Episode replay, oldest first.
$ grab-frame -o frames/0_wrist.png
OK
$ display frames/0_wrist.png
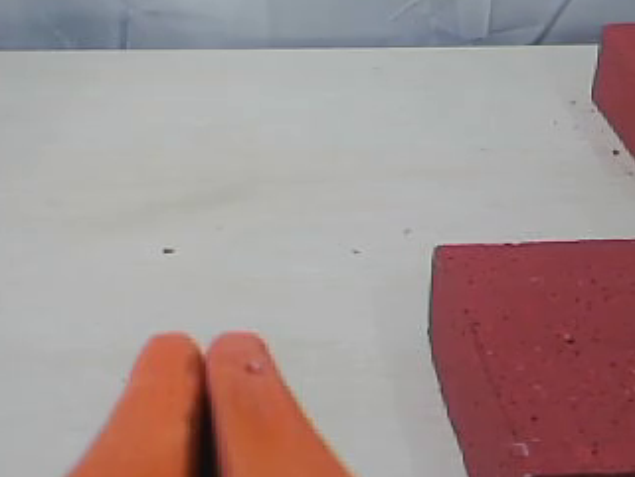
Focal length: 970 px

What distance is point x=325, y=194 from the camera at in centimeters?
52.3
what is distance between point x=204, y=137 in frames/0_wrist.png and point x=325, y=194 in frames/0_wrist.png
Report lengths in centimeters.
9.3
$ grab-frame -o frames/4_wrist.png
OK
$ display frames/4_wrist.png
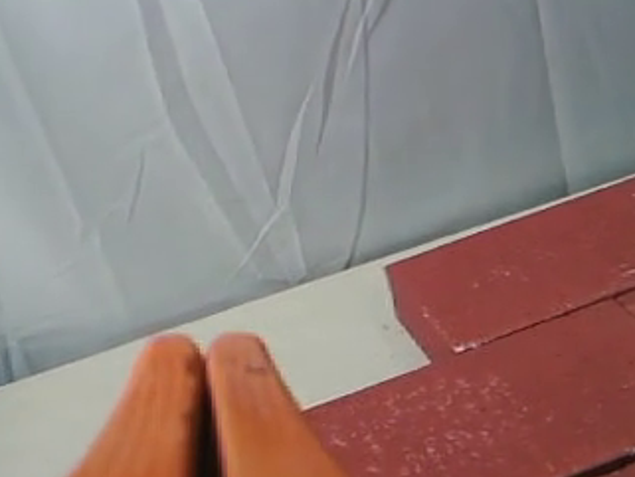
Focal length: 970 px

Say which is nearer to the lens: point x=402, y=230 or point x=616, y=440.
point x=616, y=440
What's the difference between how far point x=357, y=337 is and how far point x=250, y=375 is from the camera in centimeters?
65.5
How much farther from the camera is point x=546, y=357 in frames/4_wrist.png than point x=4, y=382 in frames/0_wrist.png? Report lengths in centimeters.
23.0
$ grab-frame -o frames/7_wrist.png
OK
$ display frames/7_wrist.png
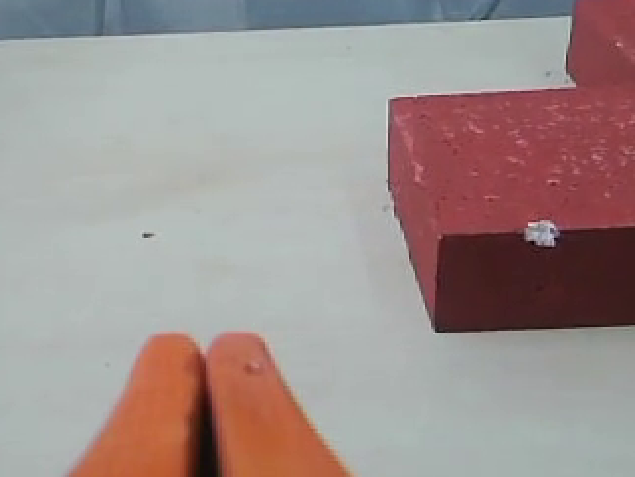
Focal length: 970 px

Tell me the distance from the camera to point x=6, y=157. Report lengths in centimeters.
53.0
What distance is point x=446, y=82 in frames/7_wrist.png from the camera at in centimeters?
61.0
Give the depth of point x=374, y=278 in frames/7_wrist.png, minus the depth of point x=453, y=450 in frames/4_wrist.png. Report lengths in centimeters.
-12.6
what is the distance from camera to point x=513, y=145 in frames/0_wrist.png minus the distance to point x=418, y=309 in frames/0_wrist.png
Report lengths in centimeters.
12.9
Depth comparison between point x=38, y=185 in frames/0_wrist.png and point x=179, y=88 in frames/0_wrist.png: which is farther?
point x=179, y=88 in frames/0_wrist.png
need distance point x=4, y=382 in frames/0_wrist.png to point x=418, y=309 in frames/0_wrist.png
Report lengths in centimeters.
18.2
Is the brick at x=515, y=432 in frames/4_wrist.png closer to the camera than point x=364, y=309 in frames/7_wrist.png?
no
